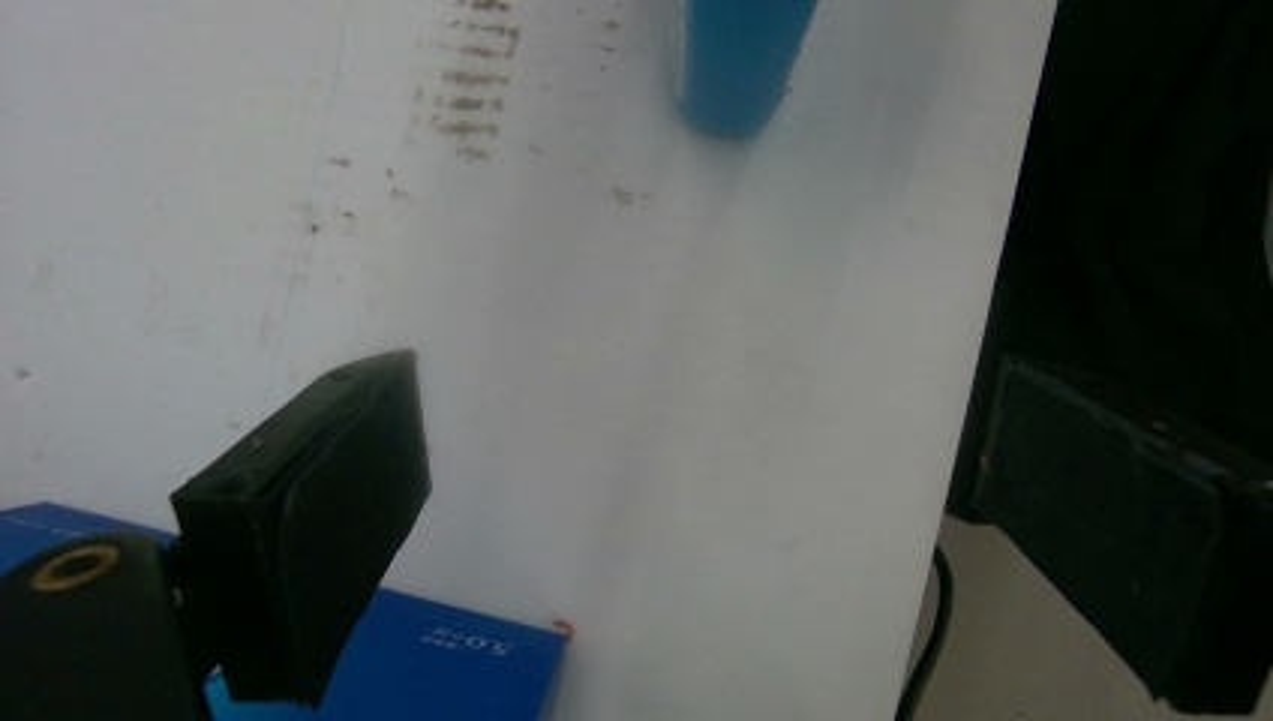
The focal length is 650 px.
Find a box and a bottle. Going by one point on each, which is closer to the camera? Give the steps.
Box: pixel (454, 650), depth ≈ 24.5 cm
Bottle: pixel (737, 61), depth ≈ 21.6 cm
Compare the depths: 21.6 < 24.5
Closer to the camera: bottle
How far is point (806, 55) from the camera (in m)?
0.28
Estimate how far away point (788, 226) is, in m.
0.28
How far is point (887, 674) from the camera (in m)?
0.28
